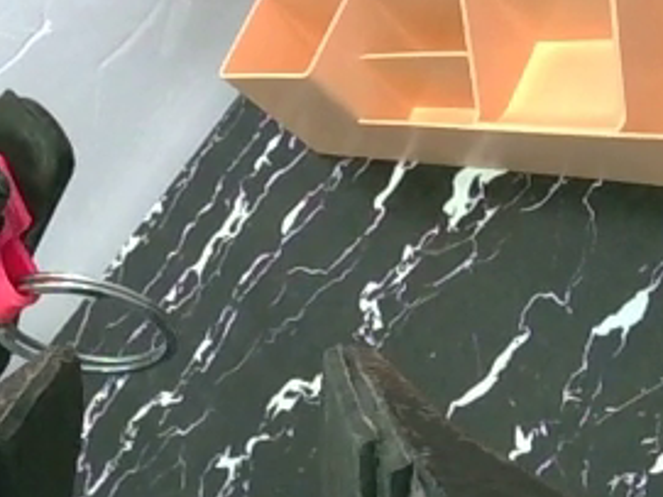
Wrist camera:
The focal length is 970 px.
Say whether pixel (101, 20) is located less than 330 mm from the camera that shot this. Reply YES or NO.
NO
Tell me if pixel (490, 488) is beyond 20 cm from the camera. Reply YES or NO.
NO
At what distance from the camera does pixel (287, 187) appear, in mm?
628 mm
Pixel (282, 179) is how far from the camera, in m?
0.634 m
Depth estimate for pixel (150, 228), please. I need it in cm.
71.5 cm
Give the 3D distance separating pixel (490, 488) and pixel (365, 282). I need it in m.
0.447 m
